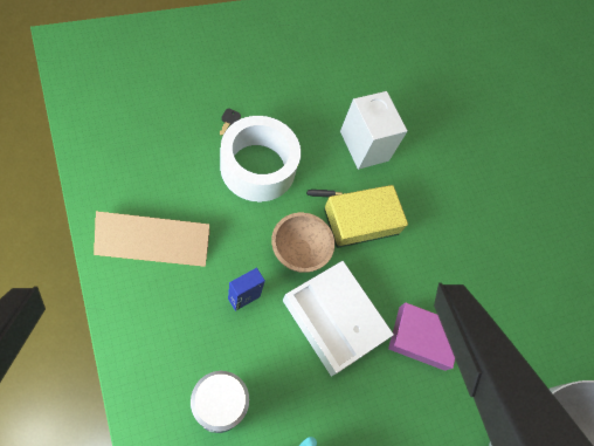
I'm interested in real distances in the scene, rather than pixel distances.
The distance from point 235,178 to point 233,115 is 5.1in.
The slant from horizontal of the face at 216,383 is 0°.
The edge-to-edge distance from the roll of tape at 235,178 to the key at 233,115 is 0.7in.
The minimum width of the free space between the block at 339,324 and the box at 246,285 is 1.1in.
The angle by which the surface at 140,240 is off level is 34°.
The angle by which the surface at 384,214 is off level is 0°.
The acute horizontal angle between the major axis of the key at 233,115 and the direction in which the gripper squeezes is 66°.
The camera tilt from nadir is 26°.
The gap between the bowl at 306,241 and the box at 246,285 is 1.5in.
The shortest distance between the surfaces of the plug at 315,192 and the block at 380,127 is 2.0in.
